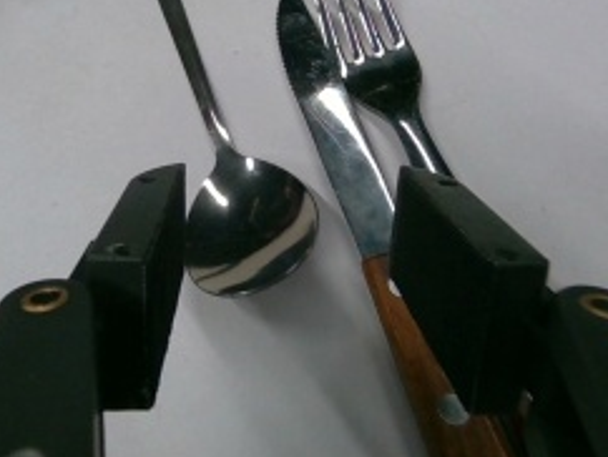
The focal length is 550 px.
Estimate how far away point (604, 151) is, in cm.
13.8
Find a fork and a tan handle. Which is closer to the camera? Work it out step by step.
Fork: pixel (378, 59), depth ≈ 16.7 cm
Tan handle: pixel (473, 443), depth ≈ 9.3 cm
Comparison: 9.3 < 16.7
Answer: tan handle
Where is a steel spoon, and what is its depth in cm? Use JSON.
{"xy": [252, 214], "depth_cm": 13.8}
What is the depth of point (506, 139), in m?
0.15
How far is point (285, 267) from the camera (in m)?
0.13
